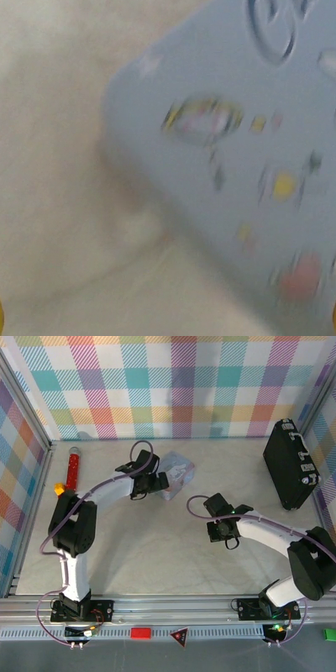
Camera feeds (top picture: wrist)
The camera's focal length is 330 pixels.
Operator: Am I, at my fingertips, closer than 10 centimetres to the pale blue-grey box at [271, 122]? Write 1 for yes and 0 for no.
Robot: 1
